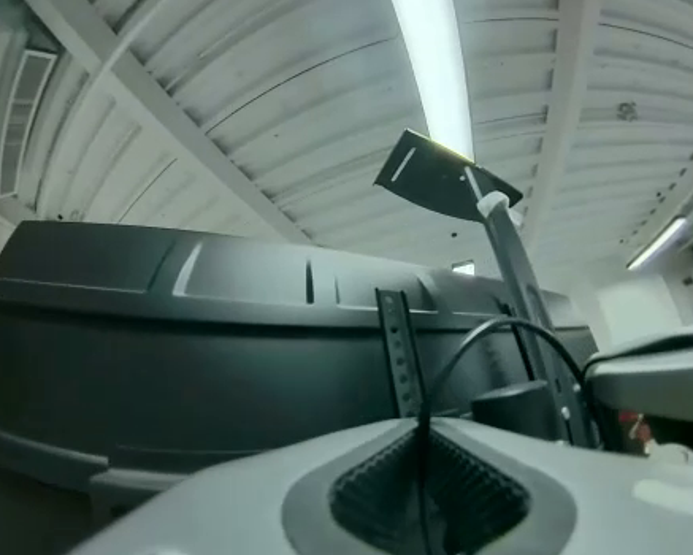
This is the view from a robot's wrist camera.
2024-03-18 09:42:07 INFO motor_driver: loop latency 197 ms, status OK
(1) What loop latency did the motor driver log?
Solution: 197 ms
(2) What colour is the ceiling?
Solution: White
(3) What is the Euclidean distance between point <210, 325> and the perforated bracket strip at <395, 354>? No need to be exact. Use a full sentence.
Solution: From point <210, 325> to the perforated bracket strip at <395, 354> it is 16 cm.
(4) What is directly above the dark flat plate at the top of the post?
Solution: A bright strip light
(5) For this image, determine the depth of the perforated bracket strip at <395, 354>. No need to be exact. Use a full sentence.
Solution: From the look of it, the perforated bracket strip at <395, 354> is 20 cm from the camera.
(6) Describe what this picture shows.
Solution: A wide-angle view looking up past a pale casing with a cable, with a long dark panel, a metal strip with holes and an upright post in front of a white ribbed ceiling with bright lights.
